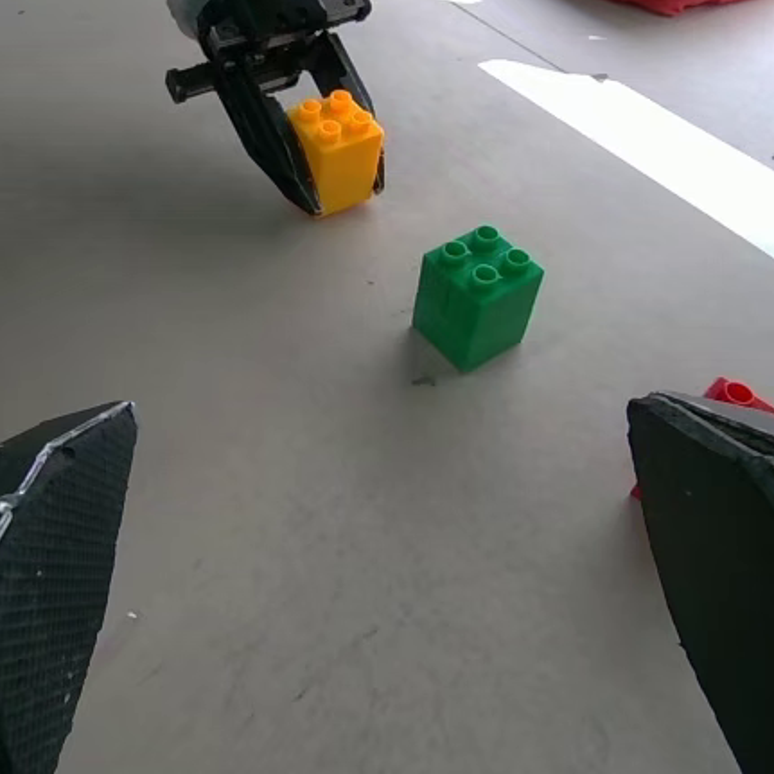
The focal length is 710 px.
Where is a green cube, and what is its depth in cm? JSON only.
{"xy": [480, 284], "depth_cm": 23.2}
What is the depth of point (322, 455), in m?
0.233
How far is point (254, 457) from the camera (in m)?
0.232
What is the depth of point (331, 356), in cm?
26.0
